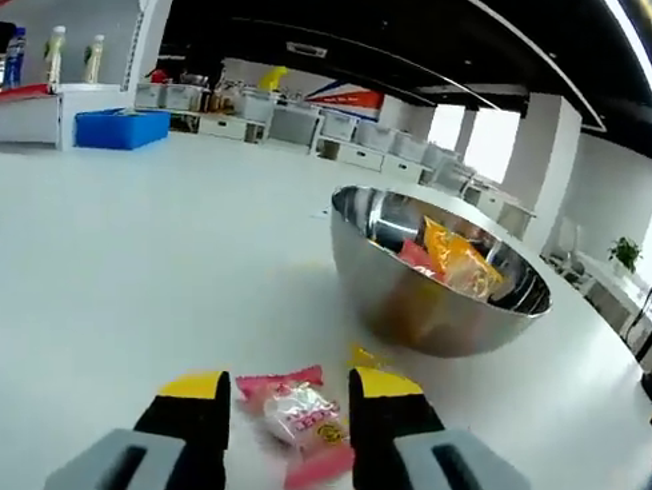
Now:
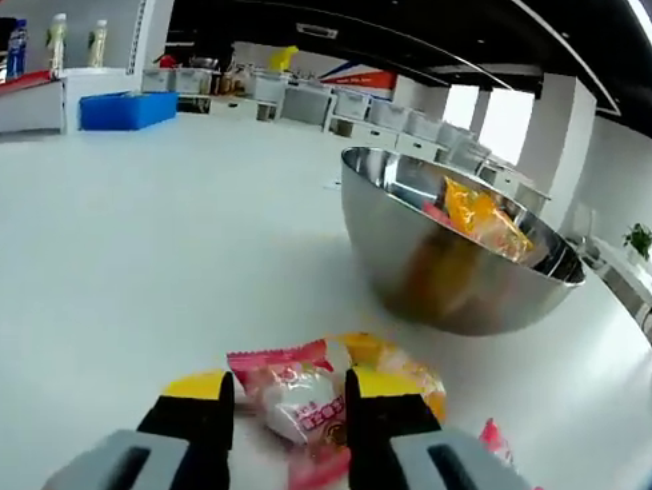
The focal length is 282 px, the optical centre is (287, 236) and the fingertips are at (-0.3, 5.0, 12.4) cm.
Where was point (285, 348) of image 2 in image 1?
[279, 372]
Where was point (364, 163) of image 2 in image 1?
[352, 204]
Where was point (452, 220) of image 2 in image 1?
[429, 257]
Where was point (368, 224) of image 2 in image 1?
[353, 265]
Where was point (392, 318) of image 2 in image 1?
[378, 341]
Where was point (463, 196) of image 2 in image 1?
[440, 236]
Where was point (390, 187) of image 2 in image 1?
[374, 226]
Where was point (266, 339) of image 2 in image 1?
[260, 359]
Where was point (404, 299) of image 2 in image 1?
[387, 327]
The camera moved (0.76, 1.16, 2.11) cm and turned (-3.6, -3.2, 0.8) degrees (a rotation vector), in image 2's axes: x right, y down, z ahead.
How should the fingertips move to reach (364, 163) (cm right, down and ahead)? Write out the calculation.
Match in image 1: (352, 204)
Lens distortion: too large to triangulate
Estimated depth ≈ 20.9 cm
Right of the camera ≈ 6.0 cm
Down from the camera ≈ -5.7 cm
Offset = (right, down, depth) − fingertips = (6.0, -5.7, 20.9) − (-0.3, 5.0, 12.4) = (6.3, -10.7, 8.5) cm
Between the fingers? no
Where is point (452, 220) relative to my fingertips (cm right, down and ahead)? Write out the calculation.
Match in image 1: (429, 257)
Lens distortion: too large to triangulate
Estimated depth ≈ 15.6 cm
Right of the camera ≈ 10.4 cm
Down from the camera ≈ -1.0 cm
Offset = (right, down, depth) − fingertips = (10.4, -1.0, 15.6) − (-0.3, 5.0, 12.4) = (10.7, -6.0, 3.2) cm
Between the fingers? no
